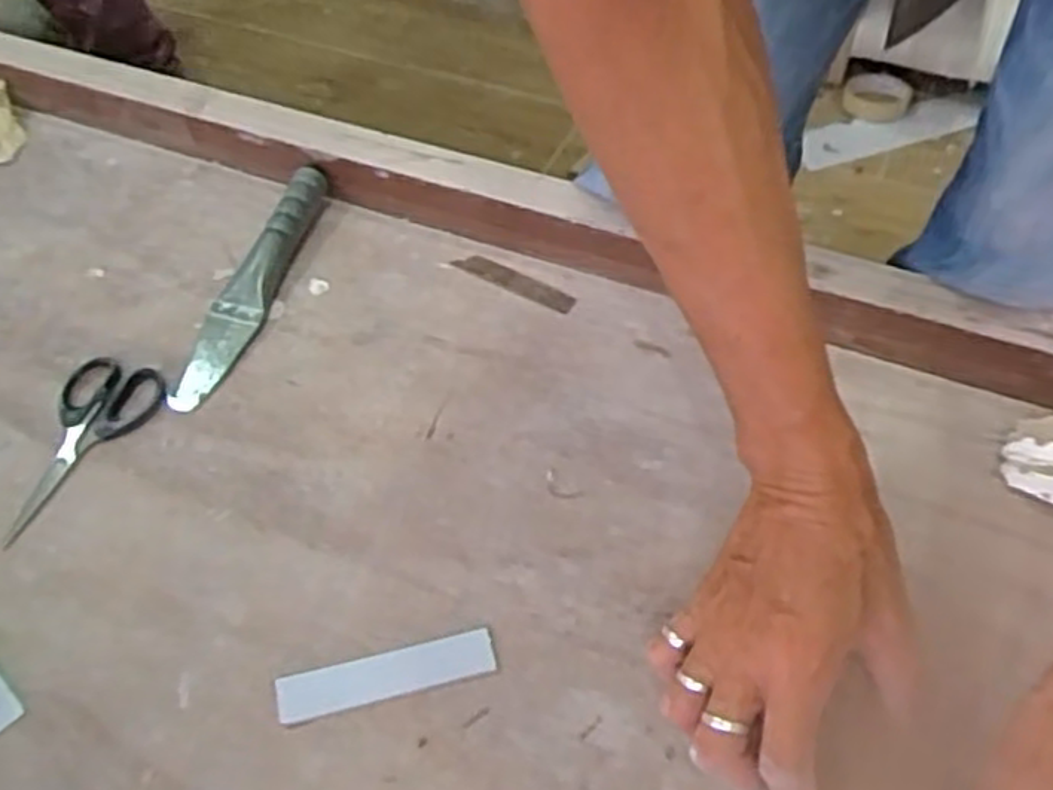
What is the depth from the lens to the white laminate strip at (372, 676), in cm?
45.9
